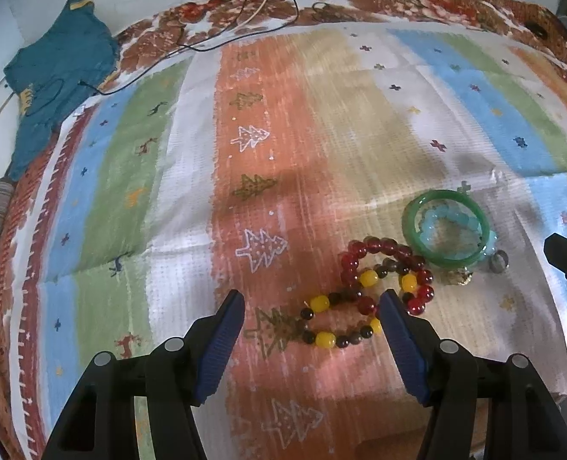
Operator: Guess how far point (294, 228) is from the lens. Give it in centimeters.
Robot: Maybe 21.3 centimeters.
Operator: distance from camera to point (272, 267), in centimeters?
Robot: Close to 20.2 centimeters.
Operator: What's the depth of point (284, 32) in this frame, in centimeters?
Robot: The depth is 38.8 centimeters.
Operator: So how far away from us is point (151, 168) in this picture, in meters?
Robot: Roughly 0.273 meters.
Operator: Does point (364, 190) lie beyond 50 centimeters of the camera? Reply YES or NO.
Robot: NO.
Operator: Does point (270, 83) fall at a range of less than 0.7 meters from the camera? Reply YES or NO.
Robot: YES.
